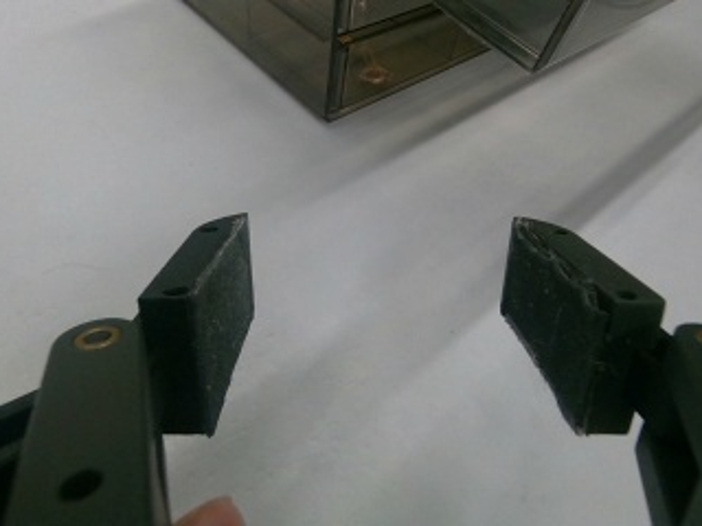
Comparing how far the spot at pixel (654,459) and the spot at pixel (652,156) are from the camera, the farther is the spot at pixel (652,156).
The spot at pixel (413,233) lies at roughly 0.17 m from the camera.
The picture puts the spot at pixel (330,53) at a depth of 0.17 m.
